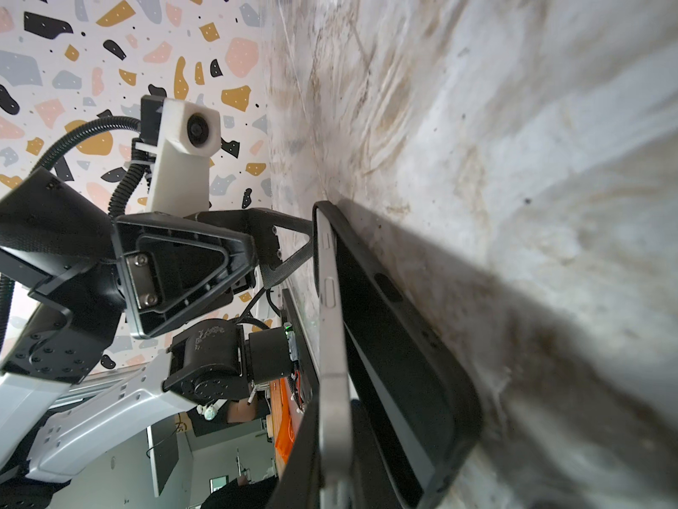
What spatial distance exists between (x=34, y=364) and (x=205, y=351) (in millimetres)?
136

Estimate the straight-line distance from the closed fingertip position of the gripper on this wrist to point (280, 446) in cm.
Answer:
65.0

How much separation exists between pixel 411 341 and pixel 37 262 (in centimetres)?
25.5

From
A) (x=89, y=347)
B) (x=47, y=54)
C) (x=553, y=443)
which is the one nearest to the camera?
(x=553, y=443)

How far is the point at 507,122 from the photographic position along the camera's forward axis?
0.213 ft

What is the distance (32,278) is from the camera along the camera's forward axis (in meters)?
0.206

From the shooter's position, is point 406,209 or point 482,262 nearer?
point 482,262

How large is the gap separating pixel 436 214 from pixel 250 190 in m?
0.571

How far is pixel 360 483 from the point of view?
0.062m

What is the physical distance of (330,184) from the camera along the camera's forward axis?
0.194m

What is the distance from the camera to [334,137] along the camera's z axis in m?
0.174

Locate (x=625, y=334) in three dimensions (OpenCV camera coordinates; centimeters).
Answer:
(4.9, 1.3, 4.9)

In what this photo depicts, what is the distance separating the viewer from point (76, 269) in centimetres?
20.6

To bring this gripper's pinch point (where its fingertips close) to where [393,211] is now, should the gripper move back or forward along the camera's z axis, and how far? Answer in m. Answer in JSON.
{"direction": "forward", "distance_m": 0.023}

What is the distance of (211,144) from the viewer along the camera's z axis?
0.209m

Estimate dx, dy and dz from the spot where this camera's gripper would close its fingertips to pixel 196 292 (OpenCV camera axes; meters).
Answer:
(-0.076, -0.030, 0.060)

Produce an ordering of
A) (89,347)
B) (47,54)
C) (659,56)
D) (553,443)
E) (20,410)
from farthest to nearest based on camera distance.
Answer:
(47,54), (20,410), (89,347), (553,443), (659,56)

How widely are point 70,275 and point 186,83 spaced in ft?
1.390

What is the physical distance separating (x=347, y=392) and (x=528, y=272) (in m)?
0.050

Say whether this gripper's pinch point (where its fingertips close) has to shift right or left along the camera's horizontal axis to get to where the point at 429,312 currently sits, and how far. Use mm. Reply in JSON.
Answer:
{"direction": "right", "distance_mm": 34}

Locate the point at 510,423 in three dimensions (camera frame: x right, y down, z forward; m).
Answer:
(0.044, 0.041, 0.074)

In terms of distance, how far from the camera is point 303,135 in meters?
0.250

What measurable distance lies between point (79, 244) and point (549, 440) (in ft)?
0.903

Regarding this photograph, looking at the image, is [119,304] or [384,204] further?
[119,304]

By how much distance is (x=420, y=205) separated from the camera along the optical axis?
0.328 ft

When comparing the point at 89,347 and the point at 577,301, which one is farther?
the point at 89,347

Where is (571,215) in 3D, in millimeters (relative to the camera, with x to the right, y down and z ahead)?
(44, -7, 55)
